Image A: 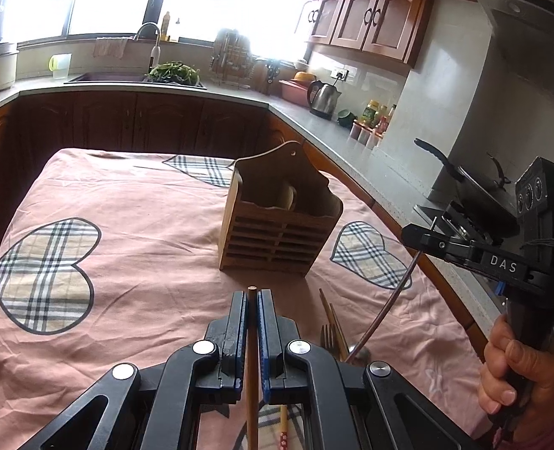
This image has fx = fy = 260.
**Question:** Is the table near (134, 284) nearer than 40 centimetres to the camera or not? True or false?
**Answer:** True.

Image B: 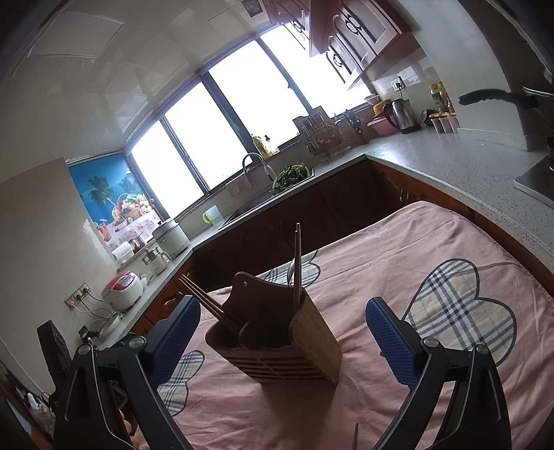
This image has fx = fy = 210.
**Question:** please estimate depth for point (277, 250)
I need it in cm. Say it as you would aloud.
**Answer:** One hundred forty-nine centimetres.

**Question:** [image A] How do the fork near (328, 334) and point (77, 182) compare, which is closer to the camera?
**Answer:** The fork near (328, 334).

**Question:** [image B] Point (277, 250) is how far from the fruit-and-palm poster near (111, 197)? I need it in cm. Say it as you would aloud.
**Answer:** One hundred eighty-one centimetres.

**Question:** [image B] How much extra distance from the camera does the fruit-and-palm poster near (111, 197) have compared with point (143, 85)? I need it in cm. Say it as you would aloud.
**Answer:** Forty-four centimetres.

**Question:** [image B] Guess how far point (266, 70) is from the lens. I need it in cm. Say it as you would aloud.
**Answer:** One hundred fifty-seven centimetres.

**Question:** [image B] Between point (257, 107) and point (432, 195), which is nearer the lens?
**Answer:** Point (432, 195).

